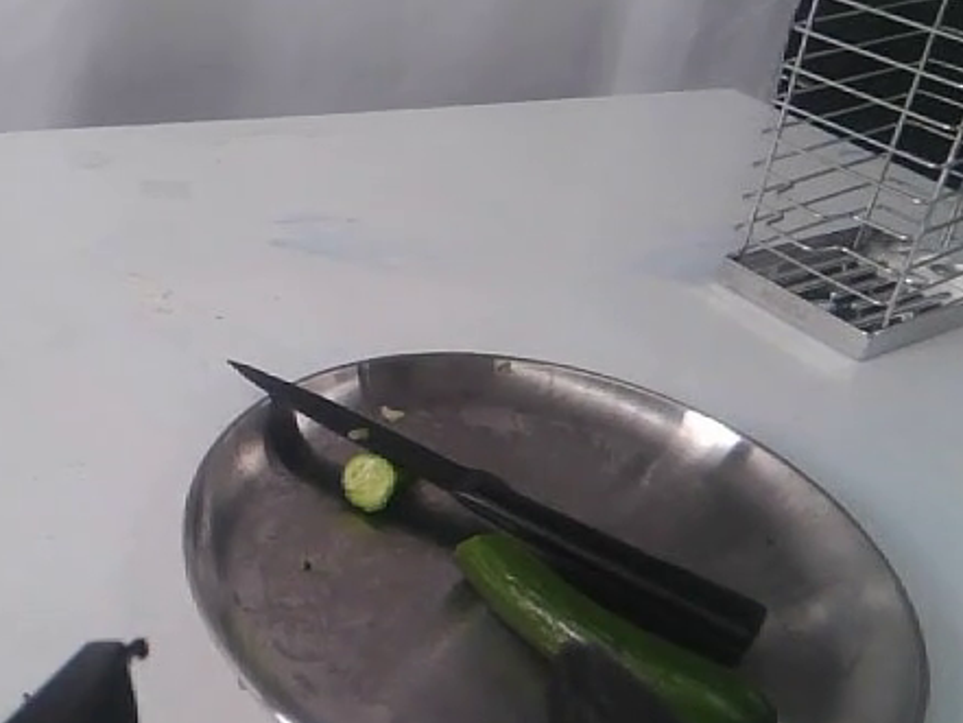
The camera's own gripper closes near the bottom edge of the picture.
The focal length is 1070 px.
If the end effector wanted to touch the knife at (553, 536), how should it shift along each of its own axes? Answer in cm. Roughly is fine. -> 8 centimeters to the right, then 9 centimeters down, then 23 centimeters forward
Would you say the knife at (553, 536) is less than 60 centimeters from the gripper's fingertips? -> yes
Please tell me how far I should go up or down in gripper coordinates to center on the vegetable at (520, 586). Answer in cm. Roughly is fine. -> 9 centimeters down
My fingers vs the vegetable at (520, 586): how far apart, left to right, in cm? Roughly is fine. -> 6 centimeters to the right
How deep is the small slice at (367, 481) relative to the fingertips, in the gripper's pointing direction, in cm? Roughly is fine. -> 26 centimeters
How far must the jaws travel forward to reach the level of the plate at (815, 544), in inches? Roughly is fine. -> 10 inches
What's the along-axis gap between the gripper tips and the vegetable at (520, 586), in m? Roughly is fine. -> 0.20 meters
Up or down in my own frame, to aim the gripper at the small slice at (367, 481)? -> down
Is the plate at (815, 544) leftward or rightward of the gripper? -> right
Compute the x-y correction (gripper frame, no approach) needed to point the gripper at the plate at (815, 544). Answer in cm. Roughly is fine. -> 17 centimeters to the right, then 10 centimeters down
